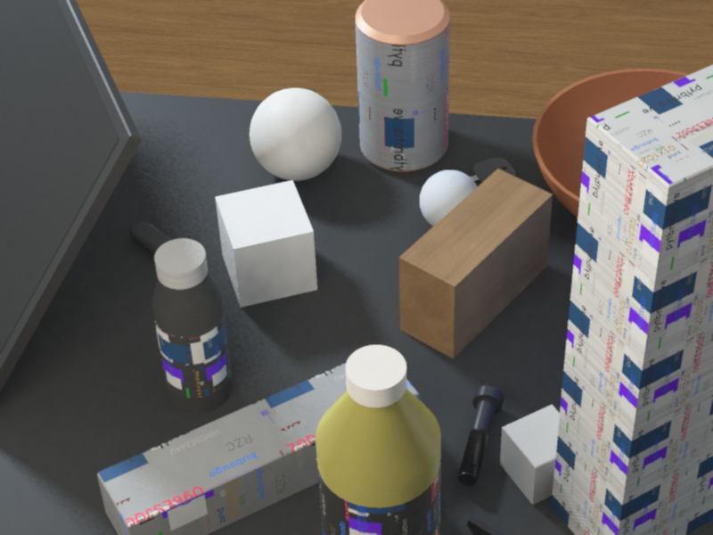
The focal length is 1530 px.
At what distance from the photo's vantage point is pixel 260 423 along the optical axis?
91.0 cm

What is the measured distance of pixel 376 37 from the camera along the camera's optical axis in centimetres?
105.2

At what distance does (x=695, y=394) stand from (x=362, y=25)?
39.4 centimetres

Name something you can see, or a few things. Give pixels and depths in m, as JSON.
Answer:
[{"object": "bottle", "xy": [379, 453], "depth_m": 0.766}, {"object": "block", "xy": [531, 452], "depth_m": 0.893}]

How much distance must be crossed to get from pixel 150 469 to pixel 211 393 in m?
0.087

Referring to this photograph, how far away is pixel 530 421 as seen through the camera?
0.910 m

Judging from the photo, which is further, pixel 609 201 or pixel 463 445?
pixel 463 445

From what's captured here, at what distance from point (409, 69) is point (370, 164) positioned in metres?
0.101

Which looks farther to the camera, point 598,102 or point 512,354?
point 598,102

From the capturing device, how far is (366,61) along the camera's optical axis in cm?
107.3

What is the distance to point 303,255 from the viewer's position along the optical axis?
1021mm

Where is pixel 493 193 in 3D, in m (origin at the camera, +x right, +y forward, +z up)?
(0.090, 1.013, 0.049)

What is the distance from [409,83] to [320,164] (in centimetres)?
8.8

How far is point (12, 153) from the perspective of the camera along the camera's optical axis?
99.0 centimetres

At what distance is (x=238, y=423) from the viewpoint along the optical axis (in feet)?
2.986

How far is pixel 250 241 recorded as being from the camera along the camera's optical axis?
3.293 ft

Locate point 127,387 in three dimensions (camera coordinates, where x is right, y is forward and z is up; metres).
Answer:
(-0.148, 0.987, -0.077)

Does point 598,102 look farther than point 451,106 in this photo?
No
